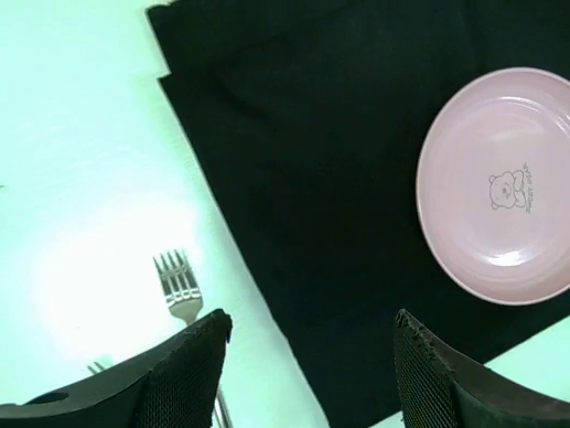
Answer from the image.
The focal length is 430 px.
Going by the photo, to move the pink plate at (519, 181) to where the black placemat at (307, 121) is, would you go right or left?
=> Left.
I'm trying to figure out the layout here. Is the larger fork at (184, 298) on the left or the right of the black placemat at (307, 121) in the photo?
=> Left.
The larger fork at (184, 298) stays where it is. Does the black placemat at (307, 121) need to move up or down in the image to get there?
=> Down.
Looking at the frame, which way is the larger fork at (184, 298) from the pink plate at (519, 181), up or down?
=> Down.
